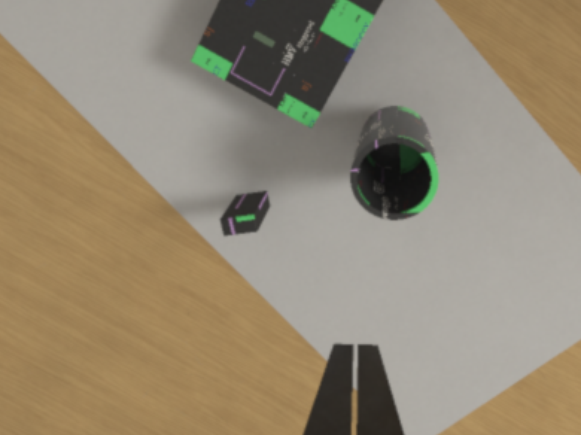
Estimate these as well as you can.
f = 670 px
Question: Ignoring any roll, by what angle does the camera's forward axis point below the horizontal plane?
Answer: 66 deg.

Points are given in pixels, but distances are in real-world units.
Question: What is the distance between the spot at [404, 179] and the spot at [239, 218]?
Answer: 4.8 in.

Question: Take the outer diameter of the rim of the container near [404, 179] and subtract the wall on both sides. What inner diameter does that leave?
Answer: 1.9 in.

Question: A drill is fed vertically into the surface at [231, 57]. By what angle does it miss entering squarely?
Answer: 0 deg.

